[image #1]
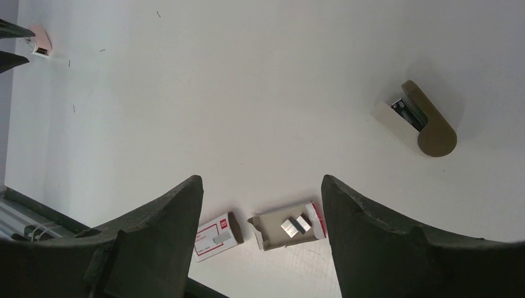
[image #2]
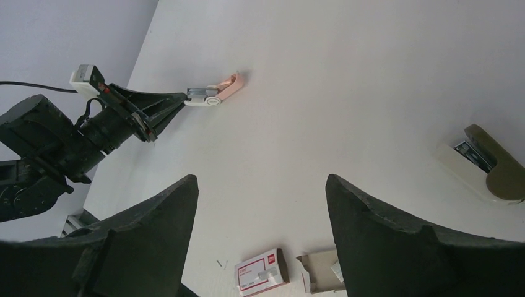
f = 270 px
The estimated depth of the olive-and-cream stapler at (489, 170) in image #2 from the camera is 20.3cm.
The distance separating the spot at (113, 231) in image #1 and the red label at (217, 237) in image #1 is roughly 24.7cm.
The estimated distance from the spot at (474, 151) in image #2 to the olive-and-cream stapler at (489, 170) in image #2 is 1.8cm.
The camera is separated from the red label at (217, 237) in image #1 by 30.7cm.
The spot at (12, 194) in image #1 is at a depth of 59.5cm.
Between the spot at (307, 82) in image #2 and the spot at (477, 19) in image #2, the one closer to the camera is the spot at (477, 19) in image #2.
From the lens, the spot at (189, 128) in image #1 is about 34.9cm away.
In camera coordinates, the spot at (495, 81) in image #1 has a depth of 20.4cm.
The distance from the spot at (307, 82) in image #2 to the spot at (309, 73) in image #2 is 1.5cm.
